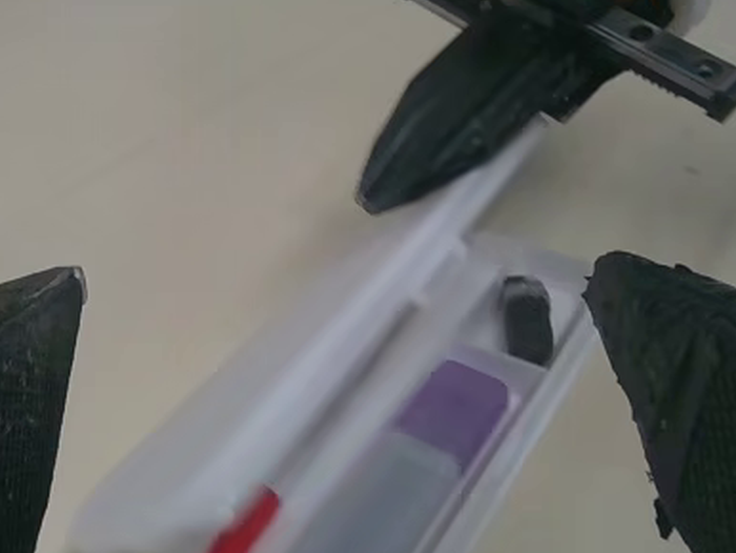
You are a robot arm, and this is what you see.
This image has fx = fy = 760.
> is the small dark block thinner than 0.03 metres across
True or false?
true
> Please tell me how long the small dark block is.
approximately 0.031 metres
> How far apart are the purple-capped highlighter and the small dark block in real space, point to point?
approximately 0.047 metres
